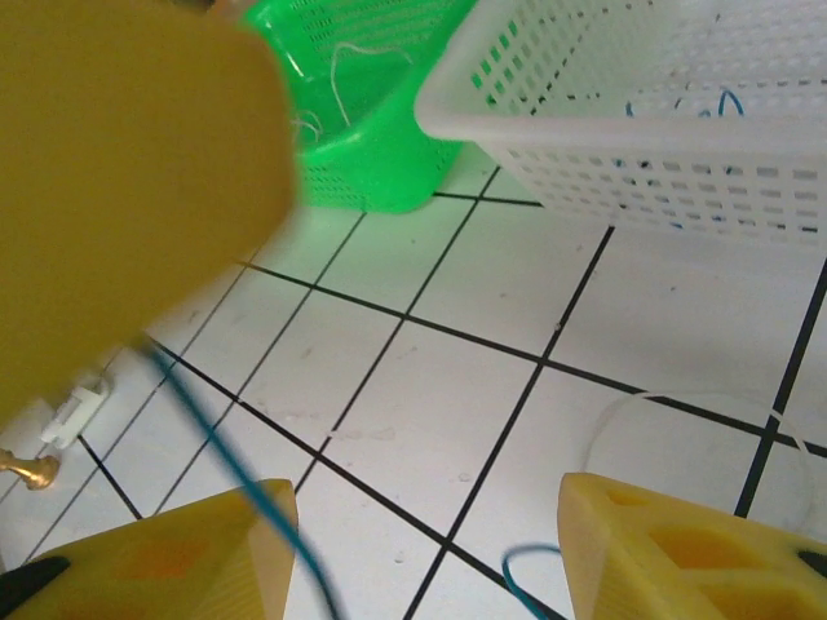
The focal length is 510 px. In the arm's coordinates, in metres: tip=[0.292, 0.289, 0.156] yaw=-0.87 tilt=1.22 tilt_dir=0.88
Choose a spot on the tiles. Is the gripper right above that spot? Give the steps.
Tiles: pixel (672, 407)
Going straight down, the gripper lands: below the picture
Offset right in the picture ~ 0.050 m
Offset up in the picture ~ 0.077 m
Picture right, in the arm's axes = (cos(yaw), sin(yaw)) = (cos(-0.87), sin(-0.87)) = (0.645, -0.764)
Picture up, in the arm's axes = (-sin(yaw), cos(yaw)) = (0.764, 0.645)
Move = offset right * picture right + offset up * picture up = 0.050 * (0.645, -0.764) + 0.077 * (0.764, 0.645) = (0.091, 0.011) m
Target = tip + move = (0.292, 0.289) + (0.091, 0.011) = (0.383, 0.300) m
Length of the move = sqrt(0.091**2 + 0.011**2) = 0.092 m
Lined up (within 0.02 m)? 0.092 >= 0.02, so no
